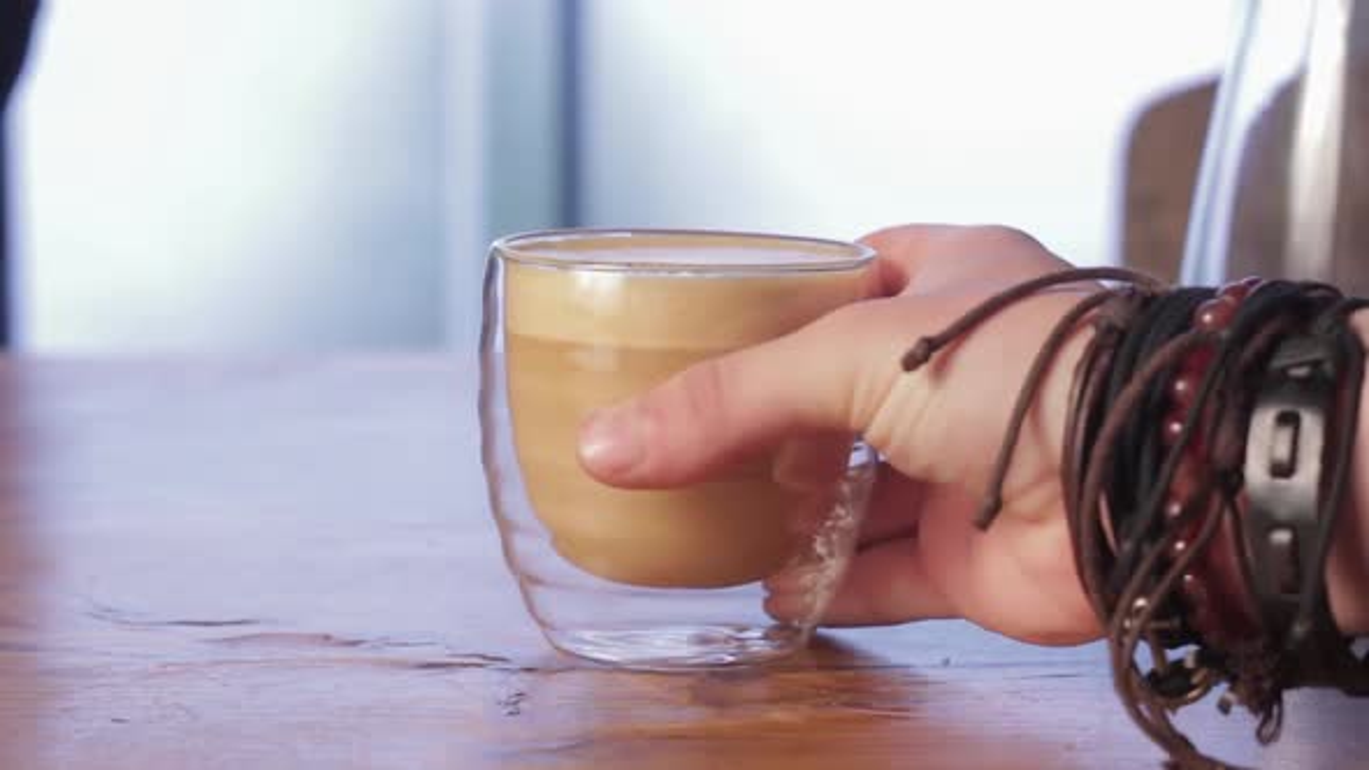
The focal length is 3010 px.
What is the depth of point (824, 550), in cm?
65.1
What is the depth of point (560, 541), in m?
0.640
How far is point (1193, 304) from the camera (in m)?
0.600
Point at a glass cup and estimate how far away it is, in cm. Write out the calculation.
Pixel: (662, 536)
Edge pixels: (616, 235), (704, 662)
Size in the image = √((704 − 616)² + (662 − 235)²) = 436 px
True size ≈ 9.1 cm
Distance = focal length × true size ÷ size in the image = 3010 × 9.1 ÷ 436 = 62.8 cm
